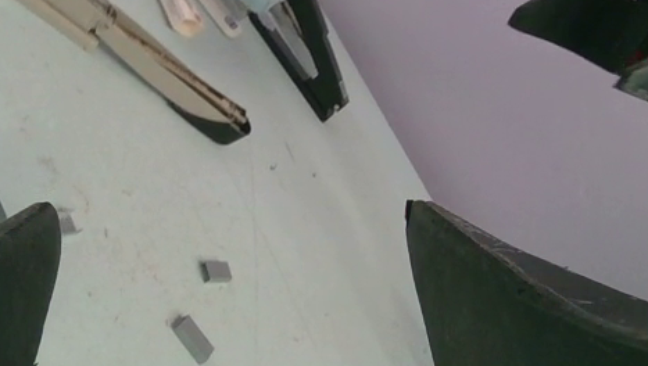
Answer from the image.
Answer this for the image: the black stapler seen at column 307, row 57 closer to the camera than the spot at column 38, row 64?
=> nope
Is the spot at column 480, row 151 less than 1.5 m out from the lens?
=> yep
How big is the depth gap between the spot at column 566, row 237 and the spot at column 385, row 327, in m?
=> Estimated 0.279 m.
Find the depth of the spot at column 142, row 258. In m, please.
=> About 0.350 m from the camera.
